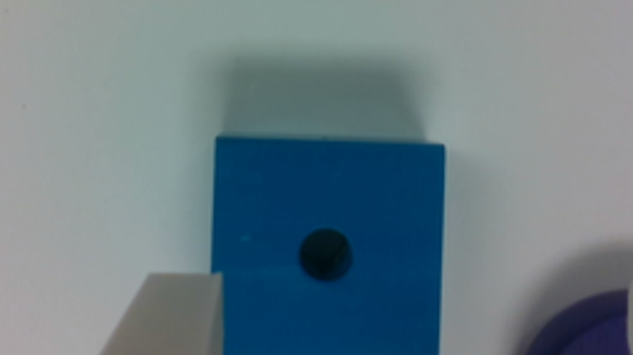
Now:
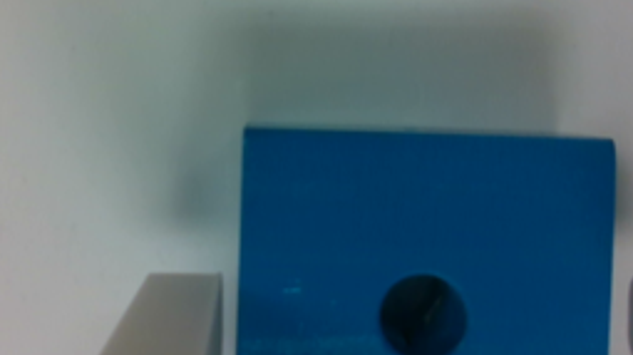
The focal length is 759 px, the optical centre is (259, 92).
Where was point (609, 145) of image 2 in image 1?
[441, 148]
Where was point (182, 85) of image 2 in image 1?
[178, 107]
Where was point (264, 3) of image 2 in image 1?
[232, 53]
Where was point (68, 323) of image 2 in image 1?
[102, 265]
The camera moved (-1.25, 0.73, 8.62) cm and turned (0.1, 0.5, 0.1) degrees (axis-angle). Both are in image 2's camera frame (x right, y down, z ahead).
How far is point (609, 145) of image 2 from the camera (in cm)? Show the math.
Match in image 1: (441, 148)
Lens distortion: small
With the camera's turn undone = (441, 148) rotated by (-0.1, -0.5, -0.1) degrees = (434, 149)
Parallax in x = 434 - 609 = -175 px
Pixels from centre = 434 - 259 = 175 px
Depth = (focal length × move right - pixels from centre × move ahead) / parallax = (759 × (-1.25) - 175 × 8.62) / (-175) = (-948.75 - 1508.5) / (-175) = -2457.25 / (-175) = 14.0 cm
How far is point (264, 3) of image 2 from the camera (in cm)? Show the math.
Match in image 1: (232, 53)
Lens distortion: small
With the camera's turn undone = (232, 53) rotated by (-0.1, -0.5, -0.1) degrees = (225, 54)
Parallax in y = 54 - 3 = 51 px
Pixels from centre = 54 - 92 = -38 px
Depth = (focal length × move down - pixels from centre × move ahead) / parallax = (759 × 0.73 - (-38) × 8.62) / 51 = (554.07 - (-327.56)) / 51 = 881.63 / 51 = 17.3 cm
